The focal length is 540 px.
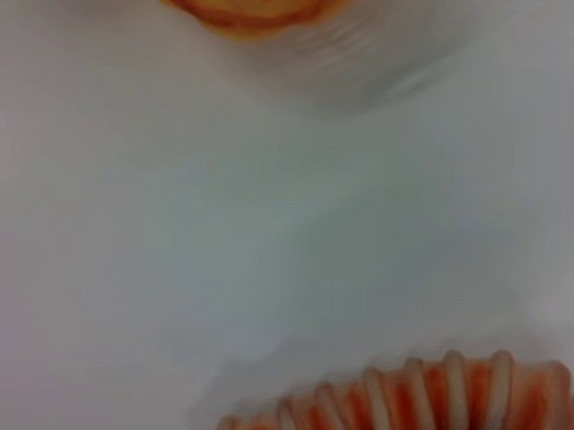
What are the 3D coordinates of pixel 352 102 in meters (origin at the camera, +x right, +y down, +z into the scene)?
(0.025, -0.047, 0.225)

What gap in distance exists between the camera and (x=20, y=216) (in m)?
0.215

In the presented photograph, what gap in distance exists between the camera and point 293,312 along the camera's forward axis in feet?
0.700

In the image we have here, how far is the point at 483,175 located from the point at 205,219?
11.4 centimetres

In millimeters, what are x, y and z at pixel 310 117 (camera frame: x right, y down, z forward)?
(7, -41, 223)

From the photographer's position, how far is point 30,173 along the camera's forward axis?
8.56 inches

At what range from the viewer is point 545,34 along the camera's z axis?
232mm

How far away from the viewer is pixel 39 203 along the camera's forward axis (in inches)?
8.49

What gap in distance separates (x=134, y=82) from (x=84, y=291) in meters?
0.086

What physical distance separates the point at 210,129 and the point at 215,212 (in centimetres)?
3.5

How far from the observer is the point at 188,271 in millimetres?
213

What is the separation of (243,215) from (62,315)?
0.079 m

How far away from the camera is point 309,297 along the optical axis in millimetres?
214

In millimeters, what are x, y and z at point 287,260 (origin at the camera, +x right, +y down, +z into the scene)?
(-2, 17, 215)

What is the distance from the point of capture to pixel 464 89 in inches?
8.98

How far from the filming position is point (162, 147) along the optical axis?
220 mm

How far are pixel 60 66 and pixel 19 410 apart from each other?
13.7 centimetres

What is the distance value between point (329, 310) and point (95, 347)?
0.302 feet
